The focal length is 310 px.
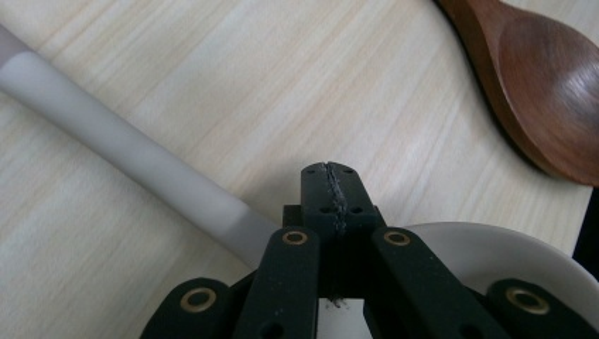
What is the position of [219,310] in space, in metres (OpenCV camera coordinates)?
(-0.014, 0.025, 0.054)

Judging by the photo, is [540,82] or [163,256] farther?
[540,82]

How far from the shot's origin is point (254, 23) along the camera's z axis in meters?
0.127

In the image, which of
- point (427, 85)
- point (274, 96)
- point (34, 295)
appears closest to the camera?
point (34, 295)

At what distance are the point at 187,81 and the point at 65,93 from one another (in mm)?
38

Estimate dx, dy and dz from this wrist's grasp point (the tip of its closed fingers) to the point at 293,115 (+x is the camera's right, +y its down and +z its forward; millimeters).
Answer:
(-12, -29, 10)

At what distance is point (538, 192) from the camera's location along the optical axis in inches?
5.81

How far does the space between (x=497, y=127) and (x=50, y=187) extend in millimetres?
186

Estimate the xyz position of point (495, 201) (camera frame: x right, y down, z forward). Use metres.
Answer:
(0.090, 0.015, 0.140)

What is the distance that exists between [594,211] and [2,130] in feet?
0.834

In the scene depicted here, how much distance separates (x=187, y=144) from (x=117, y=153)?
0.022m

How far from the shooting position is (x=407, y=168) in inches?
5.19

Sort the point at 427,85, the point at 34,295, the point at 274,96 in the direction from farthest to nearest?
the point at 427,85, the point at 274,96, the point at 34,295

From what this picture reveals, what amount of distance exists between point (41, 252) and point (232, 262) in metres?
0.058

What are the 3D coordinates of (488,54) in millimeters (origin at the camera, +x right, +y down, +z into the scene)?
(86, -53, 139)

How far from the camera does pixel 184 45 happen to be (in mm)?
118

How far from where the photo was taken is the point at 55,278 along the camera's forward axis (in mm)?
93

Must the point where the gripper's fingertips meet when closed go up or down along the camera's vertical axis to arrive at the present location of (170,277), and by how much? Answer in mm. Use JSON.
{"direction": "down", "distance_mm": 28}

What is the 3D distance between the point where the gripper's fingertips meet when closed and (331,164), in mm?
11

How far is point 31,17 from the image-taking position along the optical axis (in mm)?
106

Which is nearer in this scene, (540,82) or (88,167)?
(88,167)

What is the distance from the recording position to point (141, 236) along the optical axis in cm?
10.1

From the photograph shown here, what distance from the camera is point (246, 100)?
0.120 meters

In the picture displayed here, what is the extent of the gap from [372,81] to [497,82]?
0.057m

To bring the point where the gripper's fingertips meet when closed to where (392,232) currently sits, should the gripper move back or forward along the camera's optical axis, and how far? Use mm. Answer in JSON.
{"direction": "back", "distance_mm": 40}

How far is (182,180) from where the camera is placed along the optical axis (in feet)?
0.329
